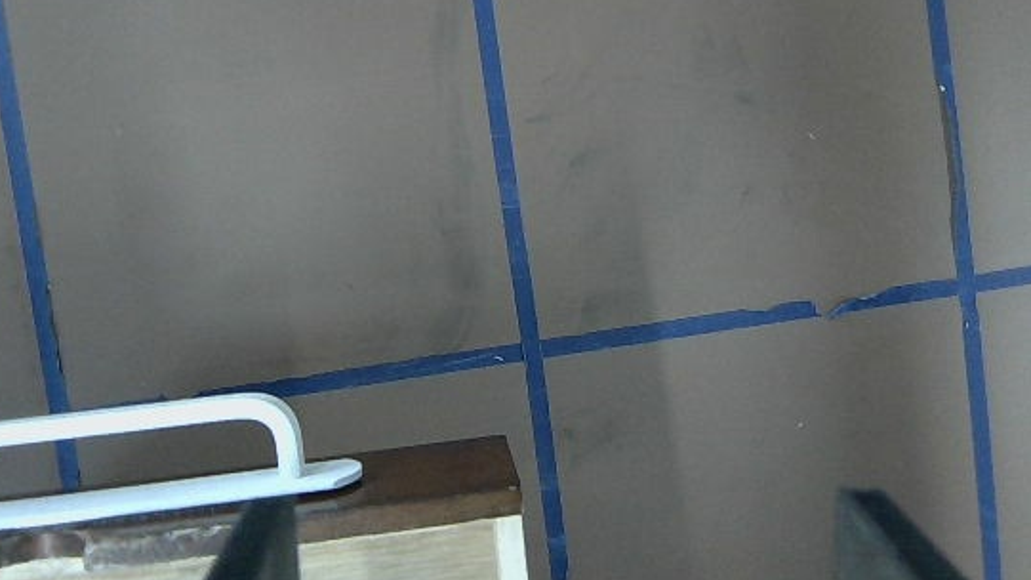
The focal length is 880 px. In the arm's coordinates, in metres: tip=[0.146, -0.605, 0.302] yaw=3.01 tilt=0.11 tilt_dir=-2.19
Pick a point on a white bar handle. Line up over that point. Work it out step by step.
White bar handle: pixel (292, 477)
Spot straight below the gripper: (490, 299)
Gap right in the image ~ -0.076 m
Gap up in the image ~ -0.042 m
Image right, in the arm's axes = (cos(yaw), sin(yaw)) = (cos(3.01), sin(3.01)) = (-0.991, 0.131)
Image up, in the arm's axes = (-sin(yaw), cos(yaw)) = (-0.131, -0.991)
Move = gap right * image right + gap up * image up = -0.076 * (-0.991, 0.131) + (-0.042) * (-0.131, -0.991) = (0.081, 0.032) m
Goal = tip + move = (0.146, -0.605) + (0.081, 0.032) = (0.227, -0.573) m
Distance to move = sqrt(0.081**2 + 0.032**2) = 0.087 m
Lined up to begin with (within 0.02 m)? 0.087 >= 0.02, so no
